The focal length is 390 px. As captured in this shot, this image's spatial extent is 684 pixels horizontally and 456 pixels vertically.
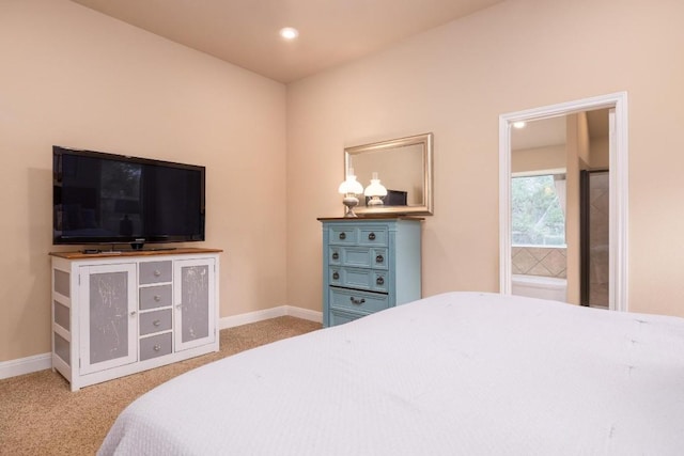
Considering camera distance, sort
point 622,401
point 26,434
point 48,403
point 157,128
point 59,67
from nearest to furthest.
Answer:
point 622,401
point 26,434
point 48,403
point 59,67
point 157,128

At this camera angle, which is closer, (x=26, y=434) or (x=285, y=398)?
(x=285, y=398)

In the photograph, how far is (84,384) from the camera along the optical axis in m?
2.49

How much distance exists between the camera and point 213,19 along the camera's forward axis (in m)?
3.16

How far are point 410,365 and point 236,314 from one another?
3.41m

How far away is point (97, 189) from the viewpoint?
9.16 ft

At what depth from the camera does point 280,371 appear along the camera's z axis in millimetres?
880

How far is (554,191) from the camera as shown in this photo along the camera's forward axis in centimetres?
505

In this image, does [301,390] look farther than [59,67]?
No

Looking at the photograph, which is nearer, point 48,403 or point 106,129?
point 48,403

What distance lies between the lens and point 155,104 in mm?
3420

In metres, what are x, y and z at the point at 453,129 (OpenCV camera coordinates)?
(0.94, -0.83, 3.24)

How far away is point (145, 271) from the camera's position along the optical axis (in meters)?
2.78

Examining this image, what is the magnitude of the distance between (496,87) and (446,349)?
259 centimetres

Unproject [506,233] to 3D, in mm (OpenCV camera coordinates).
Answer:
(1258, 41, 2955)

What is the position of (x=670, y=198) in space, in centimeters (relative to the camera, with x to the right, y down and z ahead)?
(199, -18, 234)

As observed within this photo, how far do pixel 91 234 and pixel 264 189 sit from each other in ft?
6.12

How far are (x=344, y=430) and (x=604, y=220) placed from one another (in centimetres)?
489

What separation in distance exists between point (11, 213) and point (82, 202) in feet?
1.54

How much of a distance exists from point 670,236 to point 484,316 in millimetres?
1766

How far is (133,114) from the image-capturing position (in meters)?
3.27

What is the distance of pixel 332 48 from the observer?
3.67 meters

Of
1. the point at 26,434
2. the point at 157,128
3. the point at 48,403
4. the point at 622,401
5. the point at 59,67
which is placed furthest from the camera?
the point at 157,128
